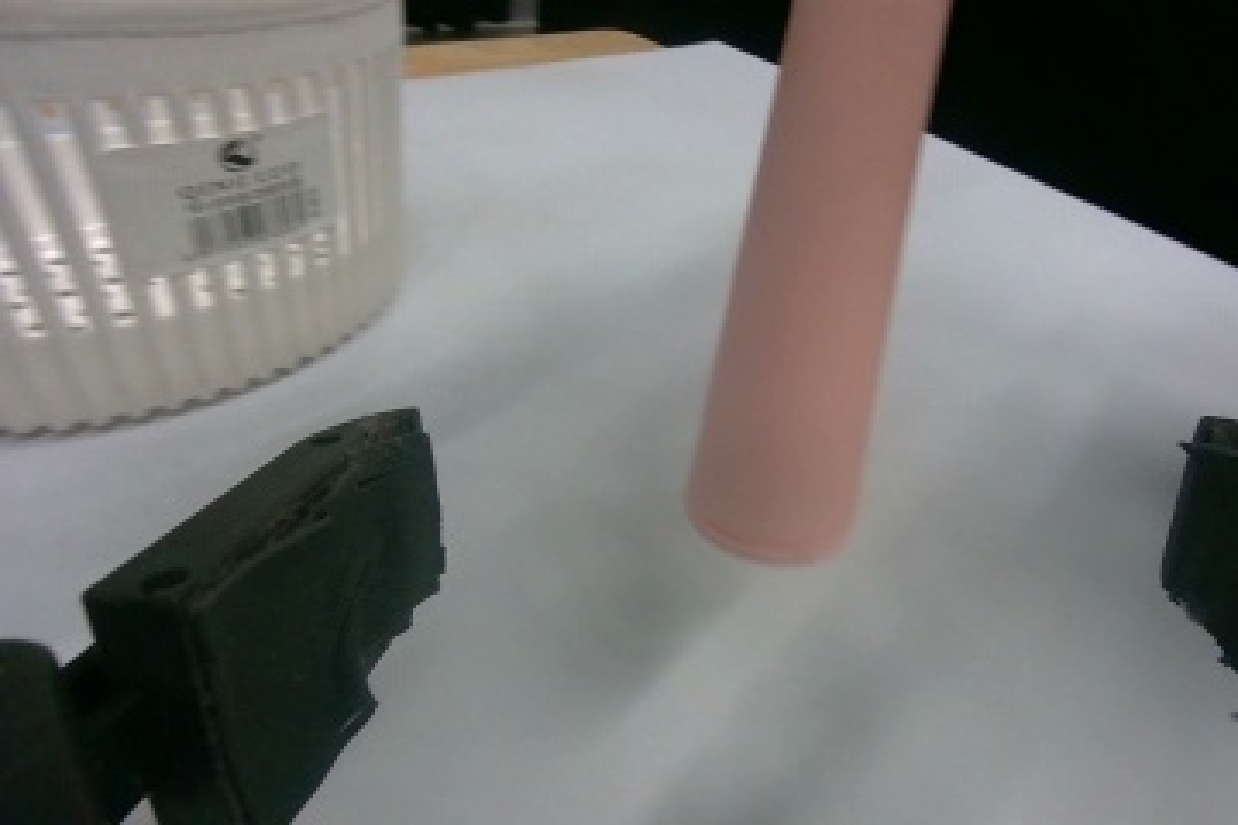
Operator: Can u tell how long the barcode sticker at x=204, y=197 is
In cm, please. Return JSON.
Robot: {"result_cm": 4.9}
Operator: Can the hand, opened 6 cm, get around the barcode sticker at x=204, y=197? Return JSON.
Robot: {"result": true}
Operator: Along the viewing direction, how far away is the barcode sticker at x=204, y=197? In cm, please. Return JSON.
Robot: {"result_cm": 16.1}
